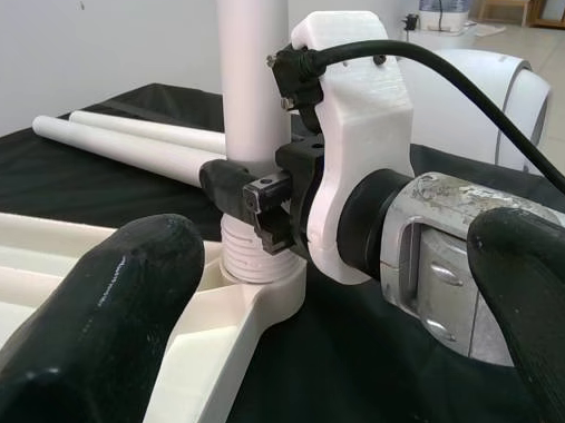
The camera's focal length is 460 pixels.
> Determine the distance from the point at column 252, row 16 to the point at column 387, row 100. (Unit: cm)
8.7 cm
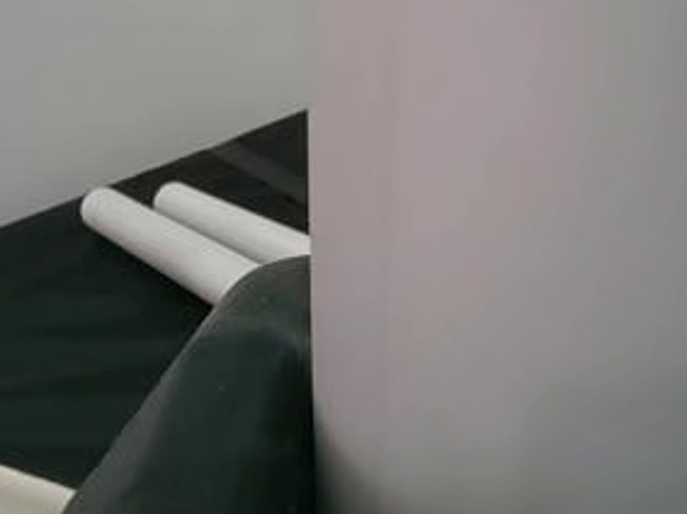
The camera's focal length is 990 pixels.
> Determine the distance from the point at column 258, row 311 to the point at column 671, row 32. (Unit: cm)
3.8 cm
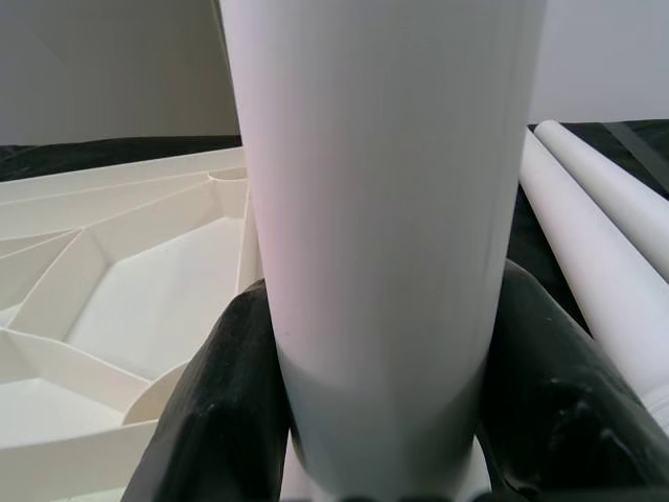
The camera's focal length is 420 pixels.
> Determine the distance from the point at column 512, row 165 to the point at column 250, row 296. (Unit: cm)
4.8 cm
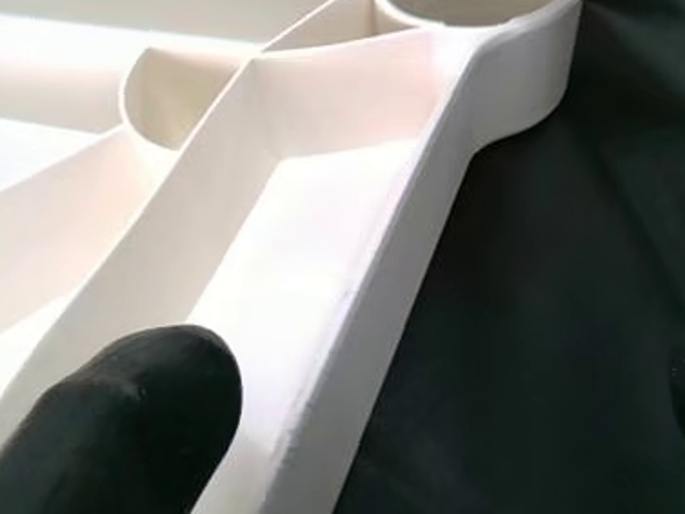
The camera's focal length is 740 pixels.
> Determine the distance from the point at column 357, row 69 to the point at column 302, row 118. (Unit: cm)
1.9 cm
